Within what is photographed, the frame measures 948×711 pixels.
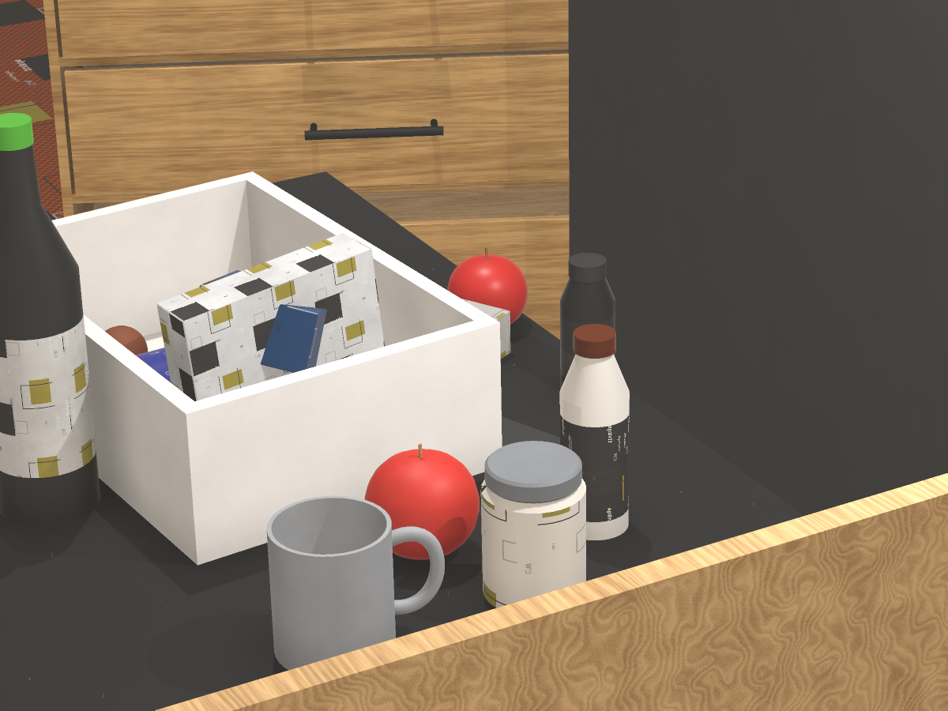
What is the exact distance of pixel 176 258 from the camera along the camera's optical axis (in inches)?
84.10

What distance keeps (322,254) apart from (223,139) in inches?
41.59

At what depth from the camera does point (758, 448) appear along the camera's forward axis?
7.989 feet

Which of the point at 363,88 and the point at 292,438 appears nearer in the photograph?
the point at 292,438

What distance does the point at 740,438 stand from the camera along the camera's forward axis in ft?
8.075

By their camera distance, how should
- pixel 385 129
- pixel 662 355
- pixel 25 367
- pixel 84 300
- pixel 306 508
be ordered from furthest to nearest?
pixel 385 129
pixel 662 355
pixel 84 300
pixel 25 367
pixel 306 508

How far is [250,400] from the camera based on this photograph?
177.4 cm

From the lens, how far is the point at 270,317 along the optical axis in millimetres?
1864

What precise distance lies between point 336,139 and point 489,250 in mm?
220

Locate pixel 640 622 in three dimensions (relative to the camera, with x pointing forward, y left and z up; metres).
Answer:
(1.395, -0.091, -0.147)

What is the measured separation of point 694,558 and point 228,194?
2.751 ft

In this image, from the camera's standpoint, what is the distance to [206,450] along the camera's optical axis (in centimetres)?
176.9

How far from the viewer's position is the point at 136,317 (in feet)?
7.003

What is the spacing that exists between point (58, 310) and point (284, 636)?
304 mm

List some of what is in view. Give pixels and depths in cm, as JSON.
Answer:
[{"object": "mug", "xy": [341, 584], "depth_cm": 163.2}]

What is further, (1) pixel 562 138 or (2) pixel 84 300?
(1) pixel 562 138

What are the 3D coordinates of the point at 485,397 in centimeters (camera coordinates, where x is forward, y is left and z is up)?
(189.3, -0.9, -3.2)

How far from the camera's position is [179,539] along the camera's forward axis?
71.48 inches
